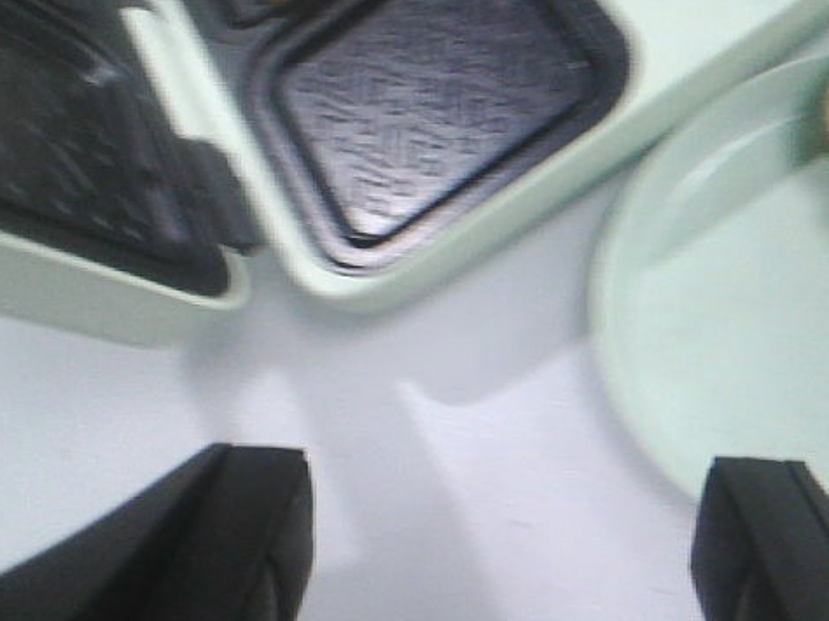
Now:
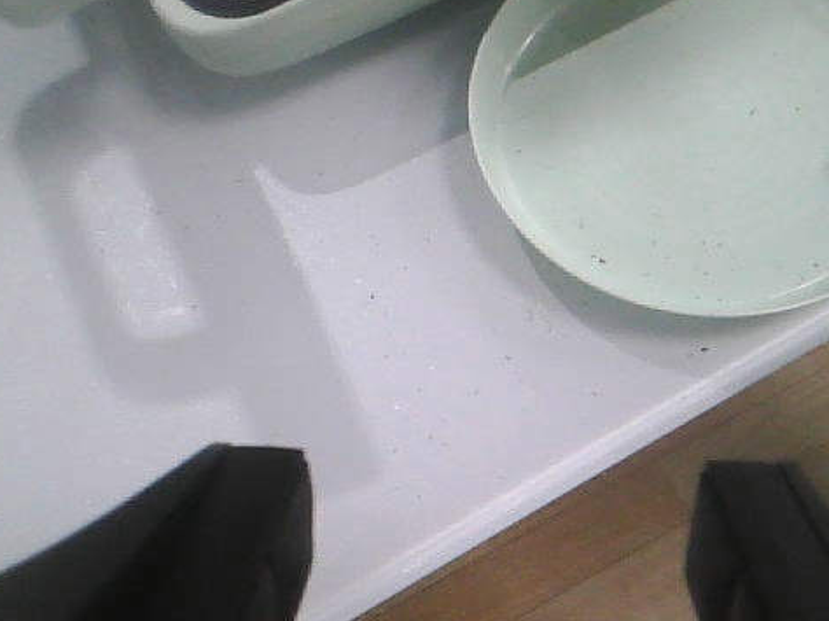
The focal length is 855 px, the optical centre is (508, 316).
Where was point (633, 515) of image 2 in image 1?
hidden
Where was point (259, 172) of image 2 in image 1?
[404, 387]
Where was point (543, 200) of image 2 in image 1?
[685, 410]
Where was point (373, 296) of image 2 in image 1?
[520, 519]
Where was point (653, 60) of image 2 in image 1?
[794, 237]
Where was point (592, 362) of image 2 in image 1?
hidden
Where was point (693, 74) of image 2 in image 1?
out of view
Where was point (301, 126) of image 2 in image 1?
[438, 334]
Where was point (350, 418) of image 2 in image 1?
out of view
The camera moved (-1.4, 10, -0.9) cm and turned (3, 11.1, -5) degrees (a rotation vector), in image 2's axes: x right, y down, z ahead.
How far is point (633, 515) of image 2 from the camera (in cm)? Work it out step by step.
Match in image 1: hidden, so can't triangulate
Depth by eye ≈ 103.9 cm
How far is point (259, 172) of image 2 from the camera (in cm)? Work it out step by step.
Match in image 1: (404, 387)
Lens distortion: small
Corrected for the turn = (404, 387) rotated by (-3, -11.1, 5) degrees = (220, 419)
Parallax in y = 419 - 172 = 247 px
Pixels from centre = 419 - 316 = 103 px
Depth = (focal length * move down - pixels from centre * move ahead) / parallax = (855 * 10 - 103 * (-0.9)) / 247 = (8550 - (-92.7)) / 247 = 8642.7 / 247 = 35.0 cm
